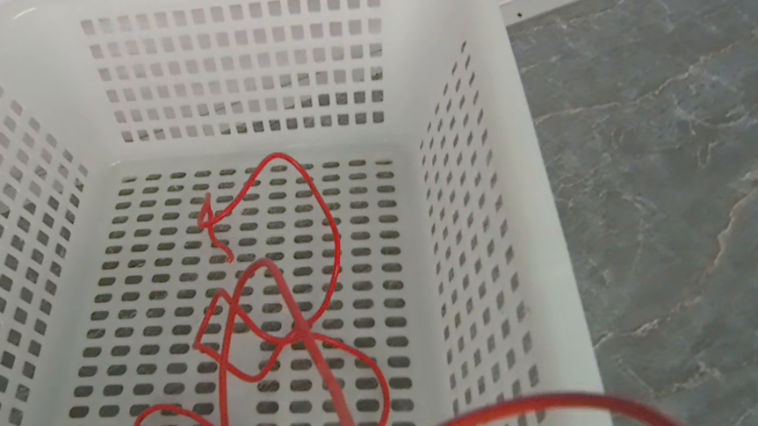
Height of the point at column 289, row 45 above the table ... 7 cm
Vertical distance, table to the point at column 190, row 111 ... 4 cm
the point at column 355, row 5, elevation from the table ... 9 cm
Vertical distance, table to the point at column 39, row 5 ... 11 cm
